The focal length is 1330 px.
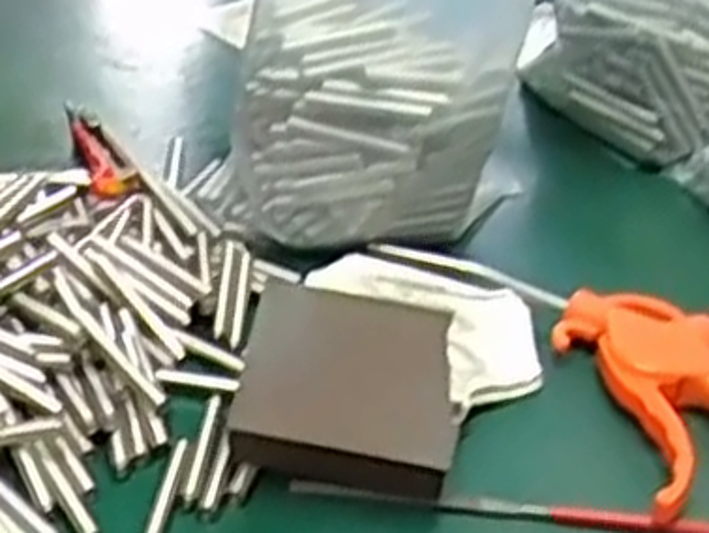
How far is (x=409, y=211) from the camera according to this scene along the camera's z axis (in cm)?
63.4

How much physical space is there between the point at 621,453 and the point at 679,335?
0.066 m

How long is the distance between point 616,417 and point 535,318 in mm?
70

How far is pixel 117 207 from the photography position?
2.071ft

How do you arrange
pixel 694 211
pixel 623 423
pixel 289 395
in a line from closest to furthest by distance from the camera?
pixel 289 395
pixel 623 423
pixel 694 211

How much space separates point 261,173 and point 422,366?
0.561ft

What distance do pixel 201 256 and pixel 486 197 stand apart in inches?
7.44

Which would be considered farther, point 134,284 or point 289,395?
point 134,284

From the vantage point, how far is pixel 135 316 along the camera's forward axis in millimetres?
573

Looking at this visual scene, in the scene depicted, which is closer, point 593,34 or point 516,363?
point 516,363

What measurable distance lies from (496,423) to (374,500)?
0.306ft

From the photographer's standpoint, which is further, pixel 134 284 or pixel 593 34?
pixel 593 34

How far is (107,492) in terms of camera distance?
494 millimetres

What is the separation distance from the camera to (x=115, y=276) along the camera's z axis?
1.920 feet

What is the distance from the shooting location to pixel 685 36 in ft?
2.406

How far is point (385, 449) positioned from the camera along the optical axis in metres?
0.486

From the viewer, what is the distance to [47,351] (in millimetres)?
535

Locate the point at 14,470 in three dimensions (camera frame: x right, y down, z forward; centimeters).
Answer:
(-12.7, 7.6, 49.6)

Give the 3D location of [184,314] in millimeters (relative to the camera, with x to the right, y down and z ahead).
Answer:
(-74, 21, 579)

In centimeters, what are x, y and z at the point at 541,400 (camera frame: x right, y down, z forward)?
(8.0, 5.7, 57.9)

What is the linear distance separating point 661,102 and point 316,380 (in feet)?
1.098

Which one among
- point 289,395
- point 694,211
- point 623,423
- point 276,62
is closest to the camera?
point 289,395

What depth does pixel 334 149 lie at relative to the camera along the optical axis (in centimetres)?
61.6
